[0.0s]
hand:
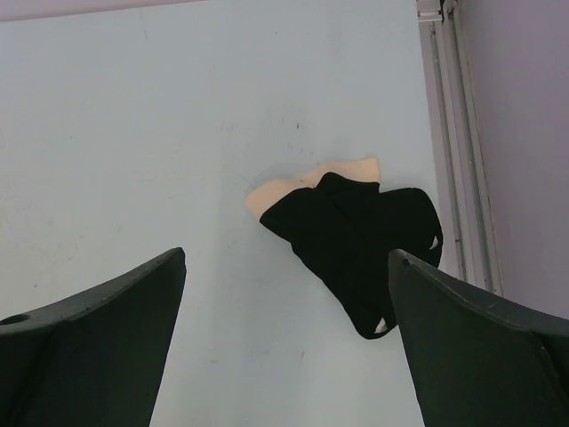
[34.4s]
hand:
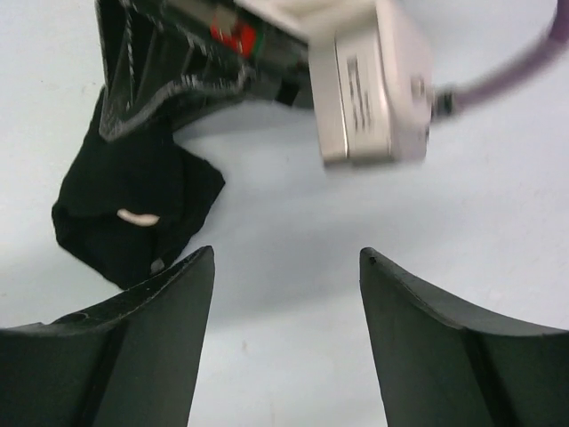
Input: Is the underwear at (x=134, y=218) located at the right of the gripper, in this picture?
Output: no
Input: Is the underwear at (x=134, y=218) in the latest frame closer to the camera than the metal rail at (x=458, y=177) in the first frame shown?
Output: yes
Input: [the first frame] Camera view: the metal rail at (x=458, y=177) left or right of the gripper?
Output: right
